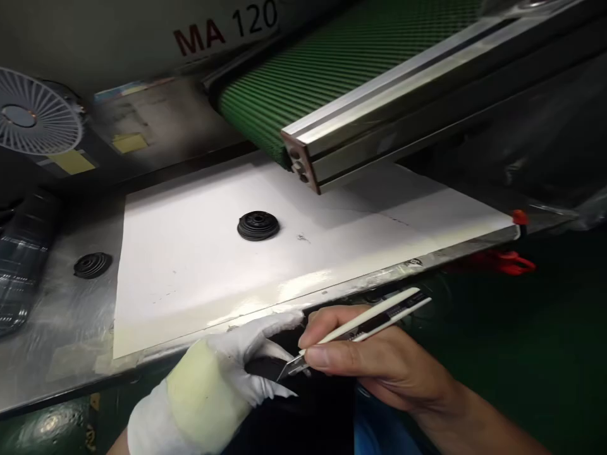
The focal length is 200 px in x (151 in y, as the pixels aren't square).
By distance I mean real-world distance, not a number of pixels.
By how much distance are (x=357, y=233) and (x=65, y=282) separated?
511 mm

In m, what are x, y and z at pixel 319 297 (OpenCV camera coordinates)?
(0.015, 0.114, 0.265)

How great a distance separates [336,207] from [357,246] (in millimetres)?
94

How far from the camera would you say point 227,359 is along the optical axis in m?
0.141

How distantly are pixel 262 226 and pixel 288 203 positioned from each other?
3.70 inches

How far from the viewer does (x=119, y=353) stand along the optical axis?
0.645ft

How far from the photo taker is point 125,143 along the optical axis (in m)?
0.372

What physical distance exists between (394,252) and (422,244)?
0.040 meters

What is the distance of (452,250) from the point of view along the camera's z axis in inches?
12.54

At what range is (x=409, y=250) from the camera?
0.314 m

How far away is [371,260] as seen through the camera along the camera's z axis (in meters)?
0.301

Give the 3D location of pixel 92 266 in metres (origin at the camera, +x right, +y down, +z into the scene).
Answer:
(-0.360, 0.093, 0.254)

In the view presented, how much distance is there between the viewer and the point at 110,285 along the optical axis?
24.9cm

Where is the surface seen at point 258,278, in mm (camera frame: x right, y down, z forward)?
(-63, 95, 274)

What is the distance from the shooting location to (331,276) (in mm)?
284

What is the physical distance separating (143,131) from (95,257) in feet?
1.305

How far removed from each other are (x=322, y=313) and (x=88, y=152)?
65.2 cm

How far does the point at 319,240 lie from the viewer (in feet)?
1.052
